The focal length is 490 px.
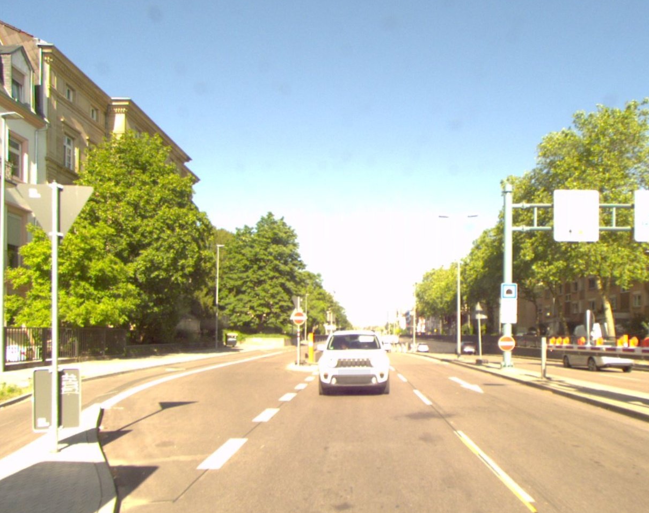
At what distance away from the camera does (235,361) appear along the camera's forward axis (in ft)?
89.1

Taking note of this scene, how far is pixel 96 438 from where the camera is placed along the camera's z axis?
757cm

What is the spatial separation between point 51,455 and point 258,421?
12.3 feet

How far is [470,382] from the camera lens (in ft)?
51.9

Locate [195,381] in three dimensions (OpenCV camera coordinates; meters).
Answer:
(-4.35, 4.32, 16.62)

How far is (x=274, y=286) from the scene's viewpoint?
53.0 meters

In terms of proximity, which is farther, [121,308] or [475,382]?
[121,308]

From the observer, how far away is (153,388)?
14627 mm

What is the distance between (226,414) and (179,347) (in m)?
25.0

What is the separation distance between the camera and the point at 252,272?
5374cm

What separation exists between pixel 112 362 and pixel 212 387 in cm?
1009

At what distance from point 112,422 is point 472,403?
7.64m

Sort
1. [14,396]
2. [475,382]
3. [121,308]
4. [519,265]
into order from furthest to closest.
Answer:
[519,265], [121,308], [475,382], [14,396]

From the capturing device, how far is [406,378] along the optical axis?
17.5 m

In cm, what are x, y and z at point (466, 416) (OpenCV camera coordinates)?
(284, 316, 916)

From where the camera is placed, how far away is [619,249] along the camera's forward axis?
4236 cm

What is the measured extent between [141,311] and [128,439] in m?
20.9

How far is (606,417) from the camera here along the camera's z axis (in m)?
8.67

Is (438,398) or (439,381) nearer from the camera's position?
(438,398)

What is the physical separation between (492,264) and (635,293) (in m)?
14.4

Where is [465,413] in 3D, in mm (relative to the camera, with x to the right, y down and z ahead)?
(2907, 3209, 9461)

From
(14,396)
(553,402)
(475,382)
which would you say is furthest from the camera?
(475,382)

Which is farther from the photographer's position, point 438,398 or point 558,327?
point 558,327
